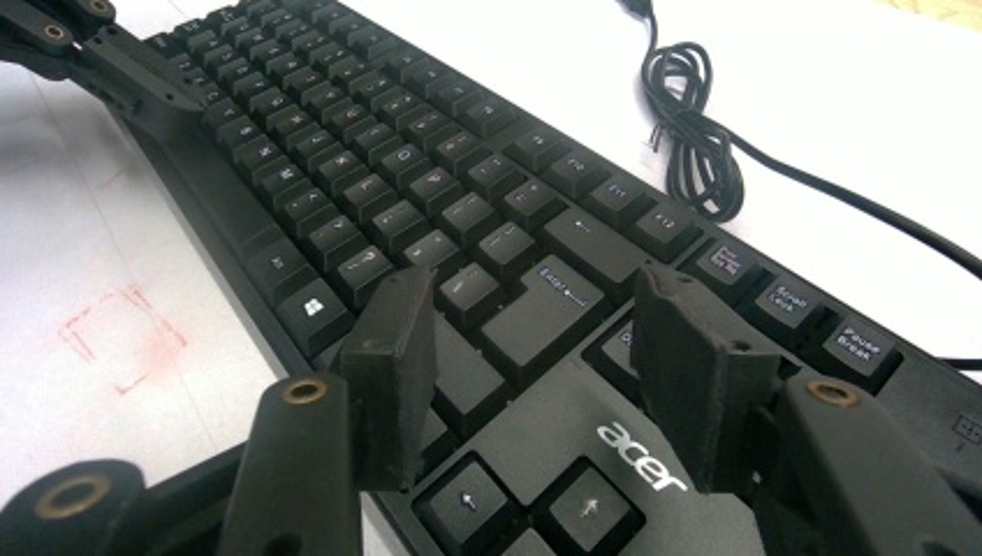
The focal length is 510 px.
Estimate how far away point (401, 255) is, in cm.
16.0
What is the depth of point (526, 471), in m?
0.119
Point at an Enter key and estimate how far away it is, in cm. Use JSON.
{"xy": [557, 309], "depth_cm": 14.1}
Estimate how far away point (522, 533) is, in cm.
10.8
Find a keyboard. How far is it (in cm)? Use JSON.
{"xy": [360, 167], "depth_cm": 18.4}
